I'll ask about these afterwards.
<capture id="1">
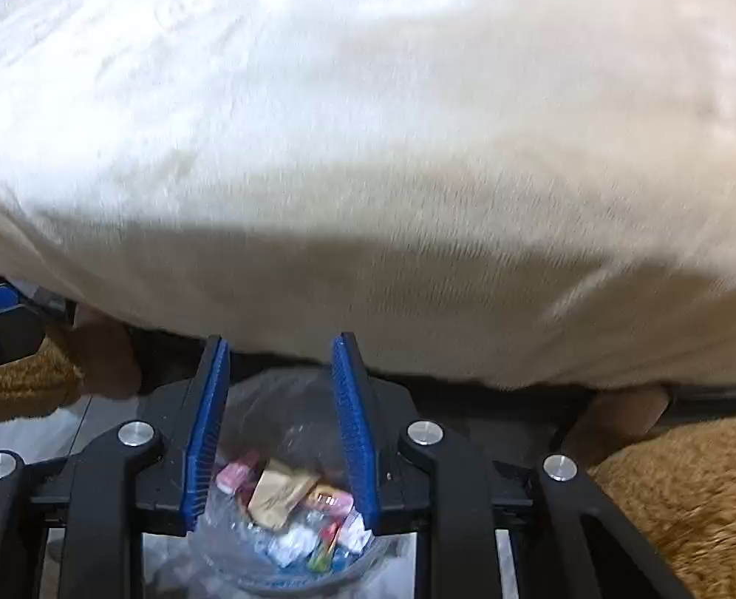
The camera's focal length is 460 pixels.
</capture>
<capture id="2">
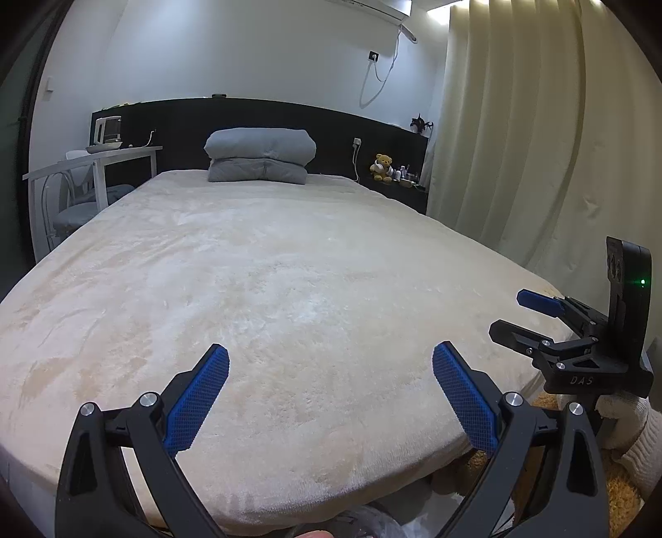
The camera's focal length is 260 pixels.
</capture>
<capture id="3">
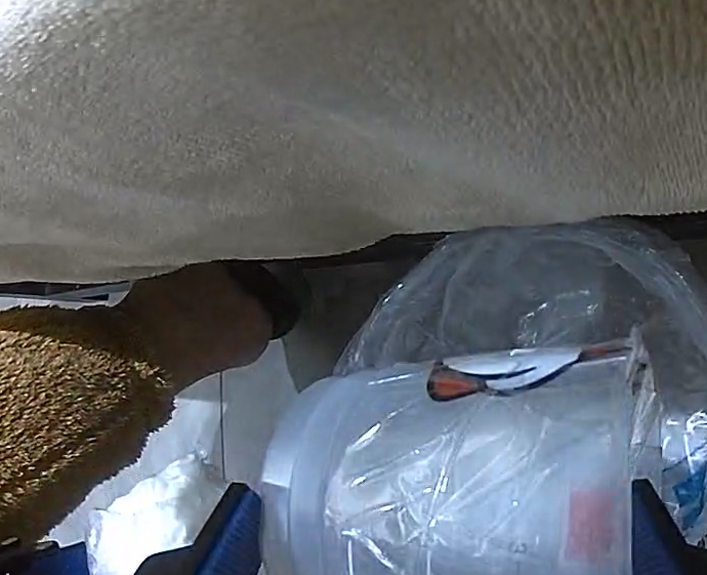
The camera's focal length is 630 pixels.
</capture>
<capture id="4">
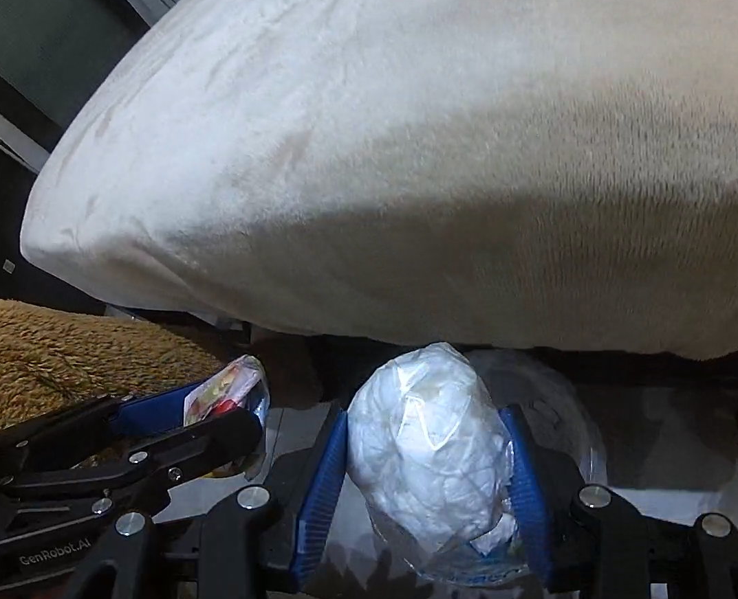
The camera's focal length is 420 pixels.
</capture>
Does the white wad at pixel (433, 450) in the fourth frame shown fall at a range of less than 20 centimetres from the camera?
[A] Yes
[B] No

A

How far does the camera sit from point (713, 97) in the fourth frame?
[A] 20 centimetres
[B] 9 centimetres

B

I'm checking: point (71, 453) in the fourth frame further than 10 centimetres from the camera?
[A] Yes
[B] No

A

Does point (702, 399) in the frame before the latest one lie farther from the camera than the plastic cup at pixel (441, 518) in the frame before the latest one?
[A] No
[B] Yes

B

